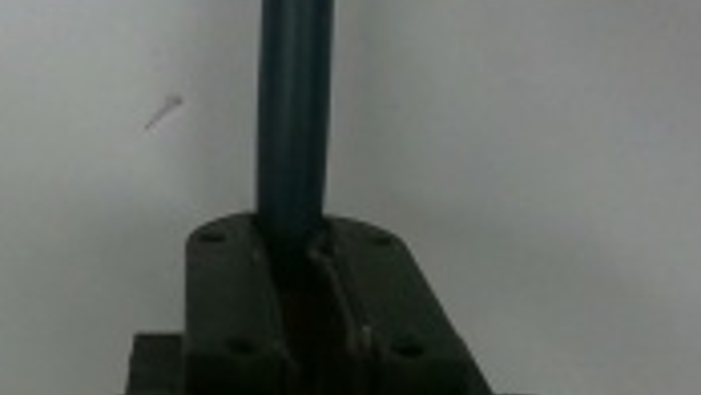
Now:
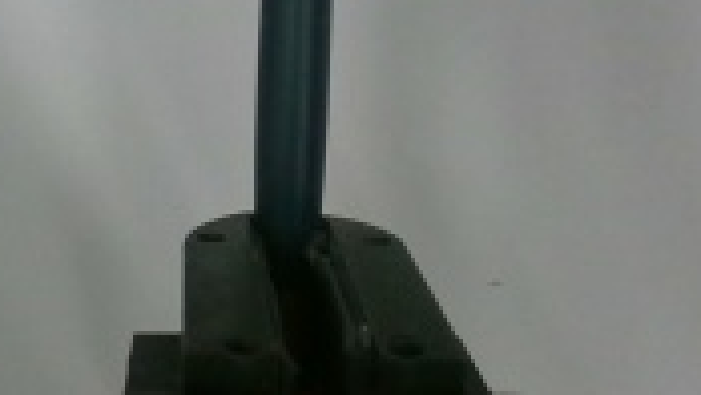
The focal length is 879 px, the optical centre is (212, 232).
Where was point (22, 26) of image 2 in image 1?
out of view
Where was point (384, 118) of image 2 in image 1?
out of view
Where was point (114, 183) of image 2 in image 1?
out of view
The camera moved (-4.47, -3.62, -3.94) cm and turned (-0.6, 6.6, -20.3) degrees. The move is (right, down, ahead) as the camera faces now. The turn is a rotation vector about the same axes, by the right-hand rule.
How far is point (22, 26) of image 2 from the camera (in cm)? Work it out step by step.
In image 1: out of view, so can't triangulate
Estimated depth: about 13.9 cm
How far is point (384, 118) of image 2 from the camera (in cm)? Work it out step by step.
In image 1: out of view, so can't triangulate
Estimated depth: about 14.1 cm
